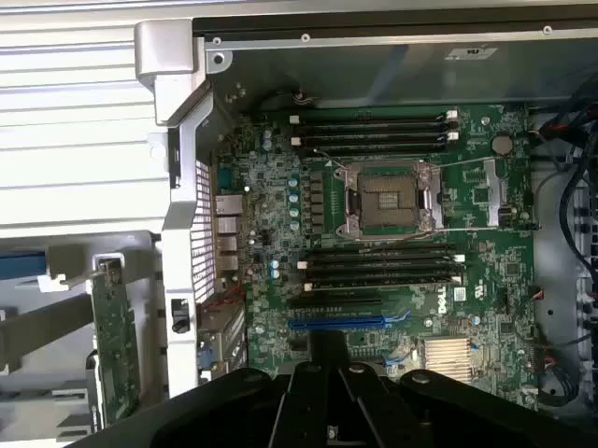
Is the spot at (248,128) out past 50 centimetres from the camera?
No

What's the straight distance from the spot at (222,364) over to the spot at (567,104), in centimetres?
38.9 centimetres

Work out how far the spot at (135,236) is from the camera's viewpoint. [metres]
0.372 metres

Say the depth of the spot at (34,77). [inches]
14.7 inches

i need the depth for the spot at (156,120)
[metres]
0.211 metres

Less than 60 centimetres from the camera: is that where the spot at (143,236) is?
Yes

